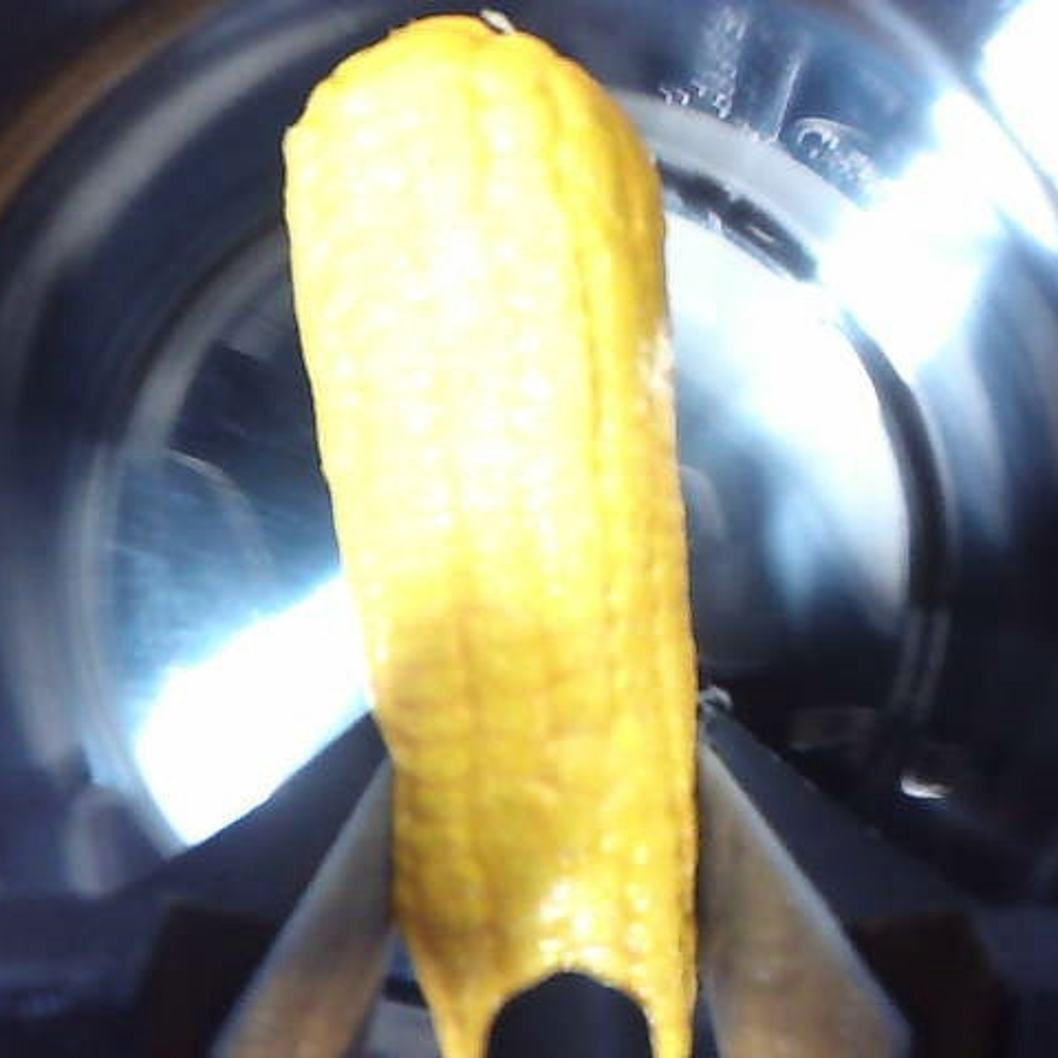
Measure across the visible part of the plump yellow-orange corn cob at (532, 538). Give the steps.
Real size ≈ 3.4 cm
Opposite edges: (342, 552), (683, 528)
Apparent size = √((683 − 342)² + (552 − 528)²) = 342 px
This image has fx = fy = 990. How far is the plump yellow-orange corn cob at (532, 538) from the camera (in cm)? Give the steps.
Depth = focal length × real size / apparent size = 990 × 3.4 / 342 = 9.8 cm
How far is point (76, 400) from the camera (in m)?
0.16
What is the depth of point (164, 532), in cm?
17.2
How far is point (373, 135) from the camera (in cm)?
9.2
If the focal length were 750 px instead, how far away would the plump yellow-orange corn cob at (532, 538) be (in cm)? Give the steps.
Depth = focal length × real size / apparent size = 750 × 3.4 / 342 = 7.5 cm
